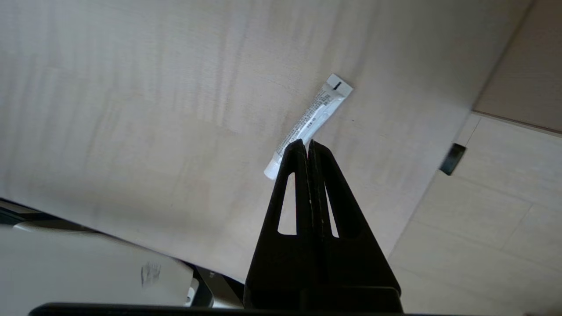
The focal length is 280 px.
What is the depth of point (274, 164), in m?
0.190
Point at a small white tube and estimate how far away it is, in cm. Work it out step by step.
Pixel: (308, 124)
Edges: (265, 174), (343, 80)
Size in pixels = sqrt((343 - 265)^2 + (174 - 80)^2) = 122 px
True size ≈ 7.9 cm
Depth = focal length * true size / size in pixels = 280 * 7.9 / 122 = 18.1 cm
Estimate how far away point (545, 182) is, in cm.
86.8
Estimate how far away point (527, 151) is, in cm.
84.9
